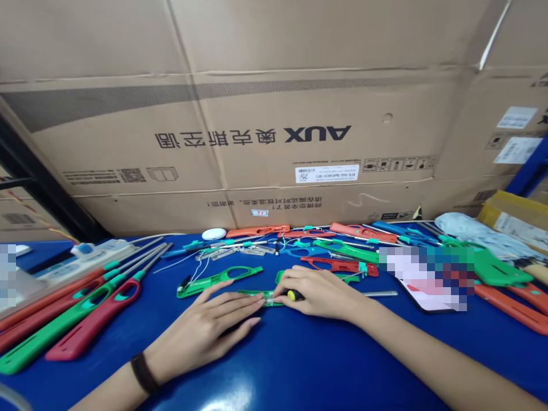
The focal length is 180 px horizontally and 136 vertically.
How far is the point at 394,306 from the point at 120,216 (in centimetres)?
66.4

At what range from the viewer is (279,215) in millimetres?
499

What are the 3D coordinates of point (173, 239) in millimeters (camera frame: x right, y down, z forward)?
(-263, 119, 517)

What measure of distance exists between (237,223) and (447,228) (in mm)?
550

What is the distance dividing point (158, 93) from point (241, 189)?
0.869 feet

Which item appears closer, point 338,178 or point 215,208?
point 338,178

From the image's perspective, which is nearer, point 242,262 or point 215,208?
point 242,262

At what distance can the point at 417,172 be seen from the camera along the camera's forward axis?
0.399 meters

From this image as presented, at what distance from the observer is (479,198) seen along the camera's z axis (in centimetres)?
46.7

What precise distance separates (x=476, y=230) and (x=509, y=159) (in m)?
0.248

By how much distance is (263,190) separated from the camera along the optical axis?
17.61 inches

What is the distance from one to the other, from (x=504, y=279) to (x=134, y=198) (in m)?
0.758

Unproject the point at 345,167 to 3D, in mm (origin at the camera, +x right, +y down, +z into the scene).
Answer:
(164, -113, 400)

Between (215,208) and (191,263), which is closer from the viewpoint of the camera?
(191,263)

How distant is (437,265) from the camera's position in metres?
0.339

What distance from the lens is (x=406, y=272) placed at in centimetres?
39.1

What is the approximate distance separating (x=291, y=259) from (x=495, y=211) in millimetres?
508

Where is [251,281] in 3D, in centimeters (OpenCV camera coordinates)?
(-4.0, 18.7, 35.0)

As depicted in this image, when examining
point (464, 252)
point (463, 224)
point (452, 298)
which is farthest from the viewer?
point (463, 224)

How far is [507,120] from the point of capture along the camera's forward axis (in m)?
0.342

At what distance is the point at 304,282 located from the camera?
0.250 metres

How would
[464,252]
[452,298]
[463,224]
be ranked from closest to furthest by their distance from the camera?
[452,298]
[464,252]
[463,224]

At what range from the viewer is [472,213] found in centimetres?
49.3
